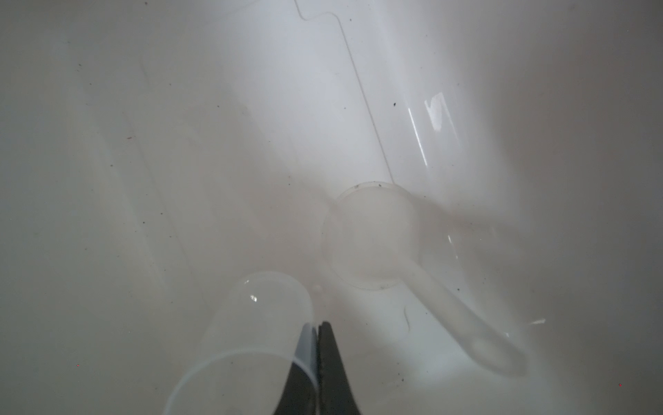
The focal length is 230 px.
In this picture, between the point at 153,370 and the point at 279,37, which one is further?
the point at 153,370

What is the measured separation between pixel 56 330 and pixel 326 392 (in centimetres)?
19.6

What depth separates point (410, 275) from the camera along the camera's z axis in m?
0.147

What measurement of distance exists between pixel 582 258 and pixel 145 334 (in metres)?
0.288

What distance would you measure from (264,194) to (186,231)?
0.054 m

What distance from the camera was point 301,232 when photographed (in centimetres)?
14.4

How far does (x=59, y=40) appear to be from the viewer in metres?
0.135

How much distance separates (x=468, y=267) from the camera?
0.149m

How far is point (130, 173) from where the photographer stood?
0.142m

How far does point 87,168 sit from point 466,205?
0.233 metres

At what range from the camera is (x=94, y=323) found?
0.150 meters

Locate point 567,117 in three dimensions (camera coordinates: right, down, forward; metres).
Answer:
(0.151, -0.048, 0.138)

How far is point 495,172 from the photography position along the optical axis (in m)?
0.140

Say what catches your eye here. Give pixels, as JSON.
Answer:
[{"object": "small clear plastic cylinder", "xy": [250, 323]}, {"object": "small clear round flask", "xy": [370, 236]}]

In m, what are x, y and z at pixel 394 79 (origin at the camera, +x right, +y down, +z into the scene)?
(0.046, -0.068, 0.134)

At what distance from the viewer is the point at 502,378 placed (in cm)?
15.7

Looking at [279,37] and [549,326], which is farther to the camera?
[549,326]

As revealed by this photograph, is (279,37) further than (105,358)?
No
